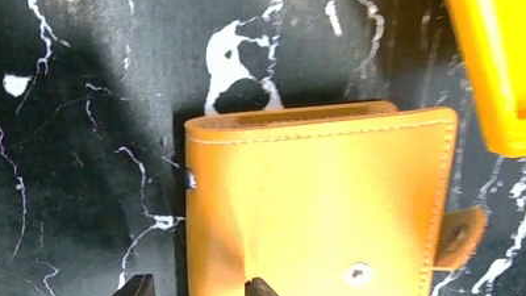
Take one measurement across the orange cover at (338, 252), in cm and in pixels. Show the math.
Real size ≈ 9.0 cm
Endpoints: (188, 266), (476, 241)
Size in the image = √((476 − 188)² + (266 − 241)²) = 289 px
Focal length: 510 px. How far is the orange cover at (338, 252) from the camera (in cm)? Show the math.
Distance = focal length × real size ÷ size in the image = 510 × 9.0 ÷ 289 = 15.9 cm
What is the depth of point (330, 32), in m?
0.150
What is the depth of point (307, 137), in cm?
13.8
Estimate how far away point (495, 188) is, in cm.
21.0
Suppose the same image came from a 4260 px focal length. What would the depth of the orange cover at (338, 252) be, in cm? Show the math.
Distance = focal length × real size ÷ size in the image = 4260 × 9.0 ÷ 289 = 132.7 cm
